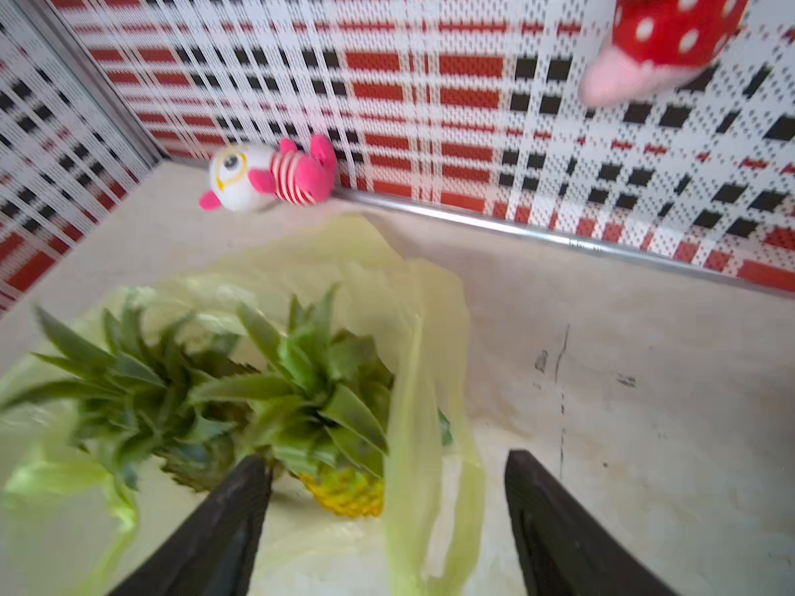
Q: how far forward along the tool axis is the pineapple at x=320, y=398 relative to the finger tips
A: Along the tool axis, the pineapple at x=320, y=398 sits beyond the tool tip by 6.7 centimeters.
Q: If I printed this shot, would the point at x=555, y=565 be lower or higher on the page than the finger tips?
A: In the shot, the point at x=555, y=565 appears lower than the finger tips.
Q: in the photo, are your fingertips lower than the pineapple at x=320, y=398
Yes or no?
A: Yes.
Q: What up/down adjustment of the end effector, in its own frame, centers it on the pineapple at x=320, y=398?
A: The TCP, moving up or down in the gripper's frame to center on the pineapple at x=320, y=398, needs to go 3.2 centimeters down.
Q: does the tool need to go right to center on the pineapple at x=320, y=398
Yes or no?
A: no
